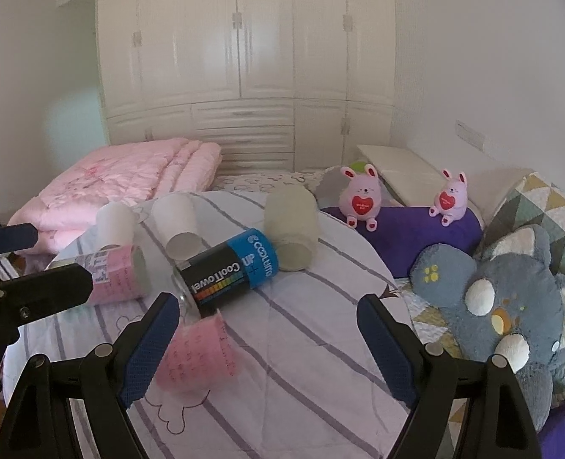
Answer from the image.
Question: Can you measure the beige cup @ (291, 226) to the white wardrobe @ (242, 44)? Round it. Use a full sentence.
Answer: The real-world distance between the beige cup @ (291, 226) and the white wardrobe @ (242, 44) is approximately 179cm.

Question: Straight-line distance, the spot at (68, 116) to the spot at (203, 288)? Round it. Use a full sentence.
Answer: A string stretched from the spot at (68, 116) to the spot at (203, 288) would measure 325cm.

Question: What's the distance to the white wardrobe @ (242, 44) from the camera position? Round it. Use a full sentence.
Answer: The white wardrobe @ (242, 44) sits 150cm from the camera.

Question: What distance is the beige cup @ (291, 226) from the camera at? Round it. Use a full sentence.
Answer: The beige cup @ (291, 226) appears at a camera distance of 31cm.

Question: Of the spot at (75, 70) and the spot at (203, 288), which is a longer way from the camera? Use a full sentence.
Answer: Between the spot at (75, 70) and the spot at (203, 288), the one lying at greater depth is the spot at (75, 70).

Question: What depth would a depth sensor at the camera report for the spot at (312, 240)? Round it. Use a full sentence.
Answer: Along the camera's viewing axis, the spot at (312, 240) is 31cm out.

